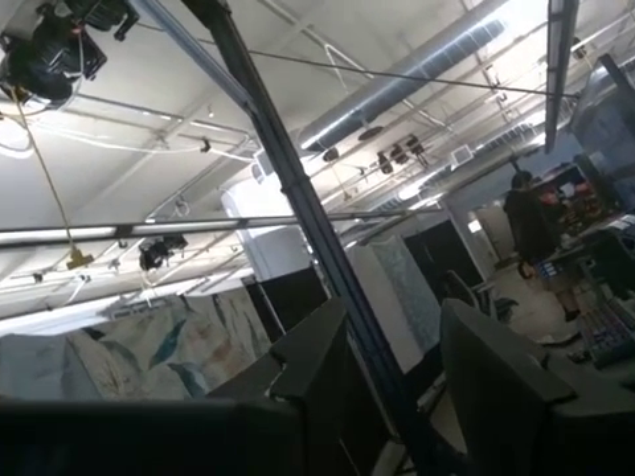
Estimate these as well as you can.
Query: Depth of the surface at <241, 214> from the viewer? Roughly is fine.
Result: 4.2 m
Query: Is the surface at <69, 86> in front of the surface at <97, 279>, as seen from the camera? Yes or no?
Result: yes
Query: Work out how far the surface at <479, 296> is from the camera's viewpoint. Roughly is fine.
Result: 4.6 m
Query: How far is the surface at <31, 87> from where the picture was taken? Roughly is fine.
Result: 2.2 m
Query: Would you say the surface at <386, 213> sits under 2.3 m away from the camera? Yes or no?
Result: no
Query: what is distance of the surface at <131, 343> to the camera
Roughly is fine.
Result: 2.2 m
